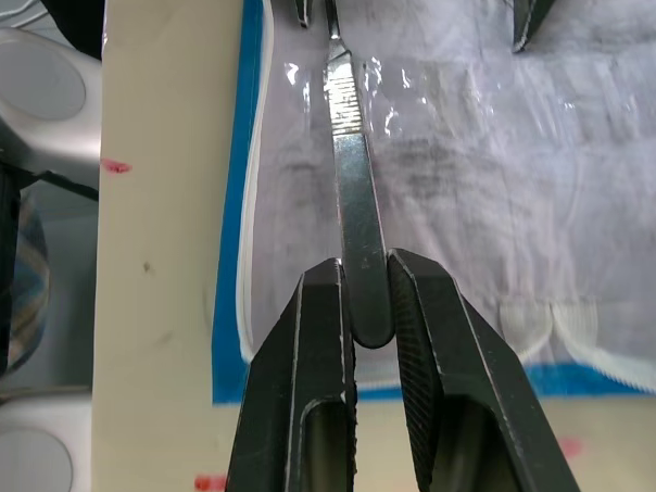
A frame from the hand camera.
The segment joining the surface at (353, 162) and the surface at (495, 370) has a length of 0.072 m.
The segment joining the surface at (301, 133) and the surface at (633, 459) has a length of 0.136 m.
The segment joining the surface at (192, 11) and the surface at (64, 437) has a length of 0.252 m.
